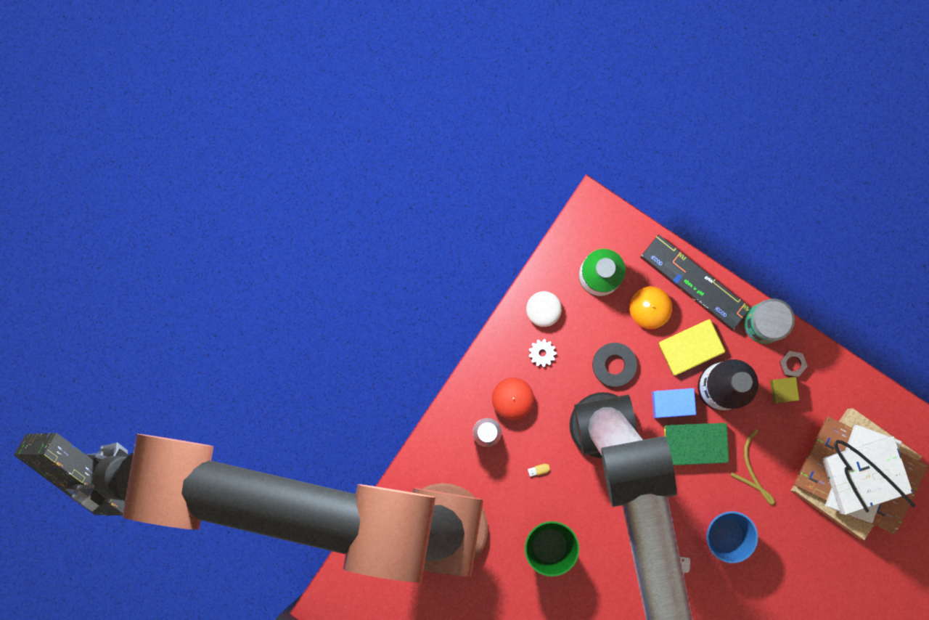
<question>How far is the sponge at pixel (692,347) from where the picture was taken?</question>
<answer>Approximately 3.85 m</answer>
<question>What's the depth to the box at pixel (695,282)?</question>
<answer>Approximately 3.84 m</answer>
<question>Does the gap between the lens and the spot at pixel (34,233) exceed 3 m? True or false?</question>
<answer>True</answer>
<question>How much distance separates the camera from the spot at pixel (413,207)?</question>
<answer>Approximately 4.55 m</answer>
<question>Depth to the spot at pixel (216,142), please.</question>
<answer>Approximately 4.56 m</answer>
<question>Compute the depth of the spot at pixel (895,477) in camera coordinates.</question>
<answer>Approximately 3.70 m</answer>
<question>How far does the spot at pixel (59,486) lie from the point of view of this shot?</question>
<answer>Approximately 3.58 m</answer>
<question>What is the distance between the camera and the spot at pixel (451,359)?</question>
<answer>Approximately 4.54 m</answer>
